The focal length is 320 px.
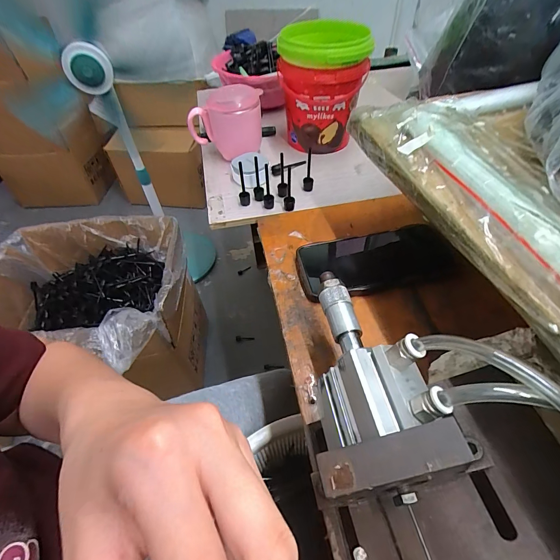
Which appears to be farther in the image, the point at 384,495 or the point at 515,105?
the point at 515,105

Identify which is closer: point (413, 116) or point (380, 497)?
point (380, 497)

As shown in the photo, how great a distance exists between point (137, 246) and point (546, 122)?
0.91 meters

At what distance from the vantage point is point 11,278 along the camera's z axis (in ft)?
2.67

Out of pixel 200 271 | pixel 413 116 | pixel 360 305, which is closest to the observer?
pixel 413 116

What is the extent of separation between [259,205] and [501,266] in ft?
1.07

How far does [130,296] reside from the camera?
0.84 meters

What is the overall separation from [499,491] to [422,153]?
0.23 meters

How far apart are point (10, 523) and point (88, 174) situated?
182.3 cm

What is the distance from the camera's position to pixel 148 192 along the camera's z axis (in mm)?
1118

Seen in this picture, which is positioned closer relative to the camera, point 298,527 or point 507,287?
point 507,287

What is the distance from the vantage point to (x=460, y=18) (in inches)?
13.67

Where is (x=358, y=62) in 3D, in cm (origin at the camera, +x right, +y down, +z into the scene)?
(10.8, -29.7, 43.9)

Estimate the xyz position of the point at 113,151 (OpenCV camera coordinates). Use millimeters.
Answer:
(-776, -597, 1491)

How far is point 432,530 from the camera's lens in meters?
0.18

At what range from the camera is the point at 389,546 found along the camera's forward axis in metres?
0.19

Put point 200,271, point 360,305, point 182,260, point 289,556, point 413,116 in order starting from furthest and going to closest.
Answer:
point 200,271 > point 182,260 > point 360,305 > point 413,116 > point 289,556

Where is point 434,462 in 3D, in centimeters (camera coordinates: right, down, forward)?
(7.0, 8.3, 14.5)

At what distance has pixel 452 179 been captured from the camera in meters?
0.23

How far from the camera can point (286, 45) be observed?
0.44m

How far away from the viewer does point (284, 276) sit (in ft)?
1.19

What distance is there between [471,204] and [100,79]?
913 millimetres

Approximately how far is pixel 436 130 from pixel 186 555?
0.30 m
